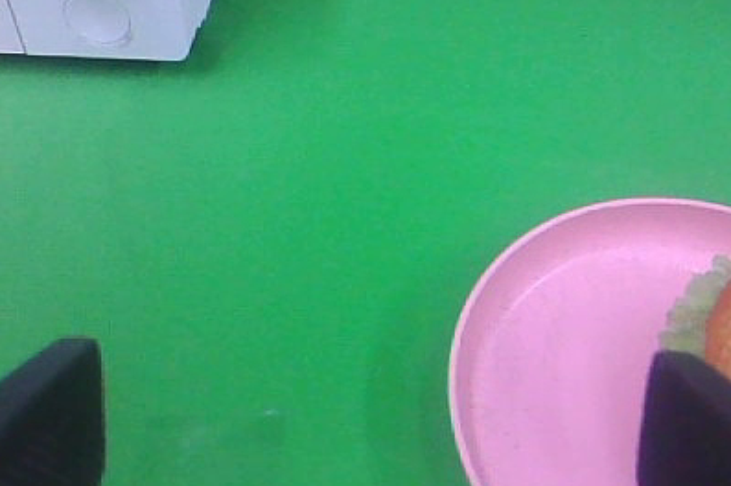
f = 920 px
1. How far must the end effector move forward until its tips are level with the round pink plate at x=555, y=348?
Roughly 24.9 centimeters.
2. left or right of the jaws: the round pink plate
Right.
